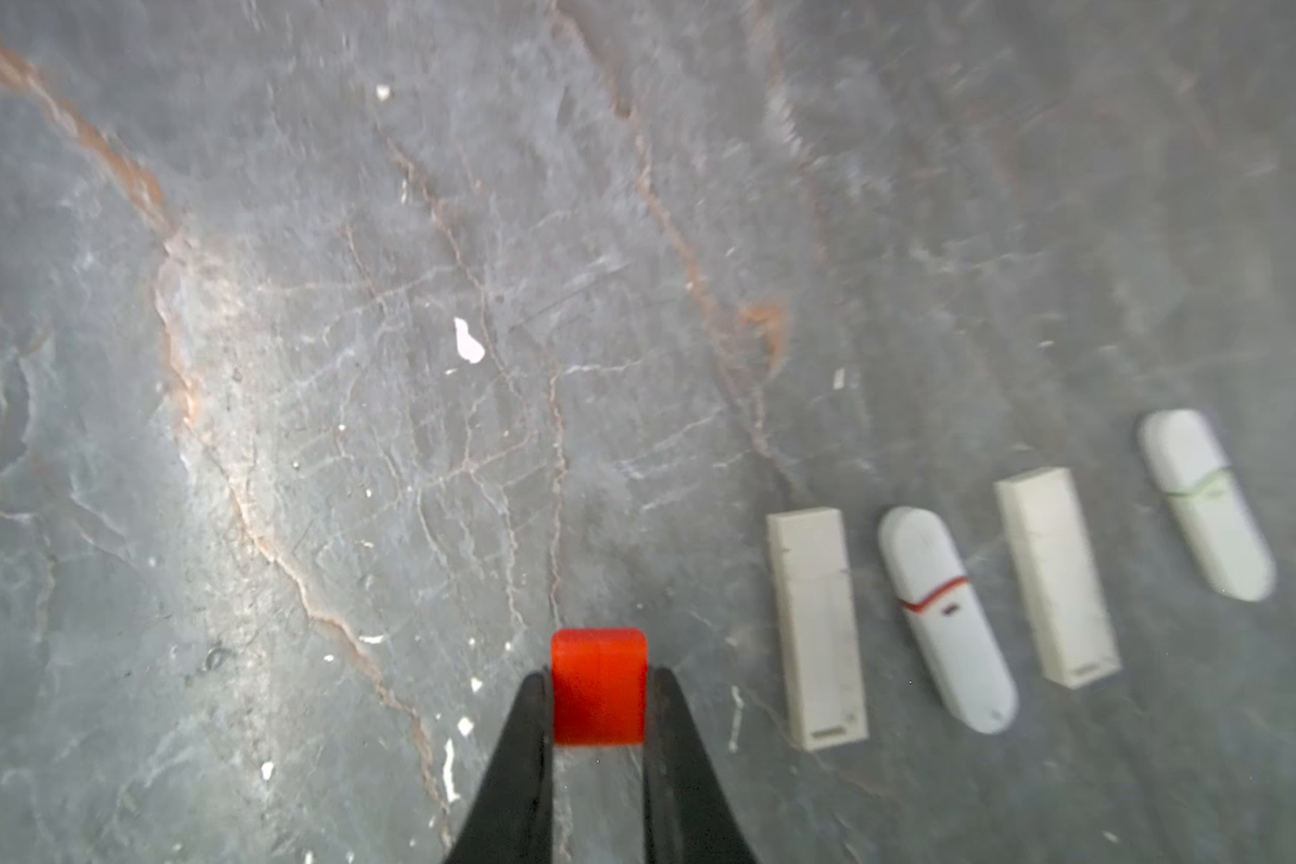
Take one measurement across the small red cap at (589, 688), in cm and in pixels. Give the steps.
True span ≈ 1.6 cm
Edge pixels: (553, 688), (646, 688)
Span in the image = 646 − 553 = 93 px
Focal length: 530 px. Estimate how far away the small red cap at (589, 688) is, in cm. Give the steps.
Depth = focal length × true span ÷ span in the image = 530 × 1.6 ÷ 93 = 9.1 cm
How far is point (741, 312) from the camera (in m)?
0.150
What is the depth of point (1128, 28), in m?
0.180
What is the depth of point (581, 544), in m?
0.138
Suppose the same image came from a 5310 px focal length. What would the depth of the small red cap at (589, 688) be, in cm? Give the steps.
Depth = focal length × true span ÷ span in the image = 5310 × 1.6 ÷ 93 = 91.4 cm
